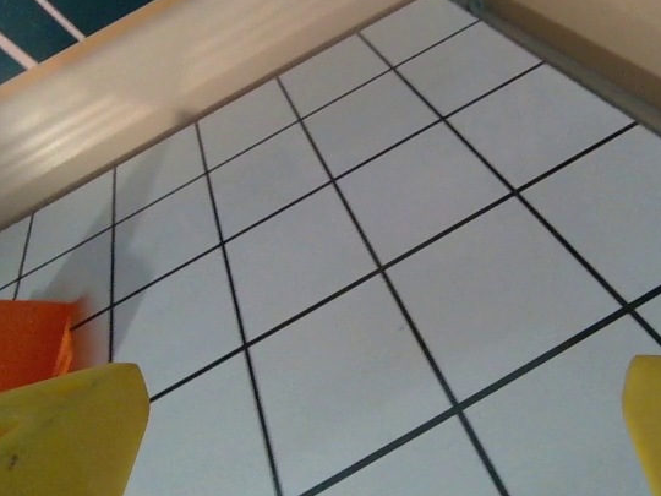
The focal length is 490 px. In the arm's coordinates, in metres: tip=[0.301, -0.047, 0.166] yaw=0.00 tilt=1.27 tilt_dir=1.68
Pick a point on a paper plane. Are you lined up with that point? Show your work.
Paper plane: at (22, 341)
Going straight down, the gripper lands: below the image
Error right in the image ≈ -0.309 m
Error up in the image ≈ 0.133 m
Image right, in the arm's axes = (cos(yaw), sin(yaw)) = (cos(0.00), sin(0.00)) = (1.000, 0.000)
Image up, in the arm's axes = (-sin(yaw), cos(yaw)) = (0.000, 1.000)
Move = error right × image right + error up × image up = -0.309 × (1.000, 0.000) + 0.133 × (0.000, 1.000) = (-0.309, 0.133) m
New position = tip + move = (0.301, -0.047) + (-0.309, 0.133) = (-0.008, 0.086) m
Distance to move = √((-0.309)² + 0.133²) = 0.336 m
Lined up (within 0.02 m)? 0.336 ≥ 0.02, so no
